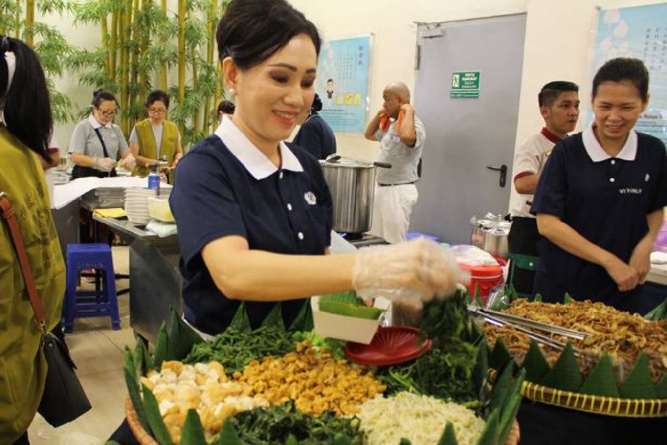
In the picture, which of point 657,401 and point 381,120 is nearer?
point 657,401

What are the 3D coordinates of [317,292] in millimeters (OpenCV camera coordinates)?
(-29, 123, 1053)

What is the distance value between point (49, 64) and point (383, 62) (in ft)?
11.5

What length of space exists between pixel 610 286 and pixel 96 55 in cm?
640

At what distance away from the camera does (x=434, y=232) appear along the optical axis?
18.2 feet

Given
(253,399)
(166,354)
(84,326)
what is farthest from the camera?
(84,326)

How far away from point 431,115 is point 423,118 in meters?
0.09

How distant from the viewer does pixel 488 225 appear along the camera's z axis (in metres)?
3.54

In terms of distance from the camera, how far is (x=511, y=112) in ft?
15.7

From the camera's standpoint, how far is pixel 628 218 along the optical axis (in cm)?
221

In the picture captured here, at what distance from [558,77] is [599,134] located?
220 cm

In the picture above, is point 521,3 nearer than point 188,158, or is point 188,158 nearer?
point 188,158

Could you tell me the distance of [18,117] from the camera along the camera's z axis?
1.66 metres

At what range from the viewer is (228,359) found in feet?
3.81

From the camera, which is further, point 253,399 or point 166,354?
point 166,354

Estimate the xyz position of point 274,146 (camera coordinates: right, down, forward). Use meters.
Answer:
(-0.14, -0.18, 1.43)

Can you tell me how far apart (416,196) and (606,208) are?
2691 millimetres

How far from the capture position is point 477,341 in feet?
3.97

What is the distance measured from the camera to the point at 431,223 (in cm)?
554

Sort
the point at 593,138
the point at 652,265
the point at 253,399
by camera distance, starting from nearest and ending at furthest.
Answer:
the point at 253,399, the point at 593,138, the point at 652,265

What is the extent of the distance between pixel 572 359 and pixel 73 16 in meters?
7.65

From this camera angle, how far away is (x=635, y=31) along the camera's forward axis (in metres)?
3.75

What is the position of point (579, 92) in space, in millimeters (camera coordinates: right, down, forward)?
(1676, -888, 4062)
